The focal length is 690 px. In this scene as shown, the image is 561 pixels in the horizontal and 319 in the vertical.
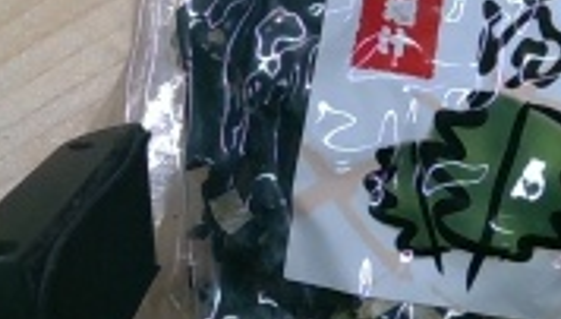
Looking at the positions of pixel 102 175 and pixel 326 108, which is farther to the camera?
pixel 326 108

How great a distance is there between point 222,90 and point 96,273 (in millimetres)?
41

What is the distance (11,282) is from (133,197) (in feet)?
0.08

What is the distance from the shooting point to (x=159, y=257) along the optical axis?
0.10m

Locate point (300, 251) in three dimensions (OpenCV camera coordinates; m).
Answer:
(0.003, 0.013, 0.102)

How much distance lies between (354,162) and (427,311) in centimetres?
2.4

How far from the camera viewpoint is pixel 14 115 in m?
0.12

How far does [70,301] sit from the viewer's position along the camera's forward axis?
72mm

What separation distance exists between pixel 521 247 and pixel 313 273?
31 millimetres

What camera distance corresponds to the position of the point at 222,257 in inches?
3.77

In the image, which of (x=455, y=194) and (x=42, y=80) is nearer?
(x=455, y=194)

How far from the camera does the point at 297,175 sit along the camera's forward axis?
104 millimetres

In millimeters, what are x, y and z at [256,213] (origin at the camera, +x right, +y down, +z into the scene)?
(-3, 8, 105)

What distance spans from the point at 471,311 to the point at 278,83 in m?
0.04

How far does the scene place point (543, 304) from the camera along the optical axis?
0.10m

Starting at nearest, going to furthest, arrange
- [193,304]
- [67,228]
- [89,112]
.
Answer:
[67,228] < [193,304] < [89,112]

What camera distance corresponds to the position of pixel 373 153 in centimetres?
10.3

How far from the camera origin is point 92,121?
0.407 feet

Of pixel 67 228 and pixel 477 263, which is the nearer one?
pixel 67 228

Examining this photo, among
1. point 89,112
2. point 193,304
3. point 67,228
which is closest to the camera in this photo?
point 67,228

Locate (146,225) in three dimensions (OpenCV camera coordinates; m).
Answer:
(-0.017, 0.009, 0.092)

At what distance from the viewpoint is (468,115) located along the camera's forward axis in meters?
0.10
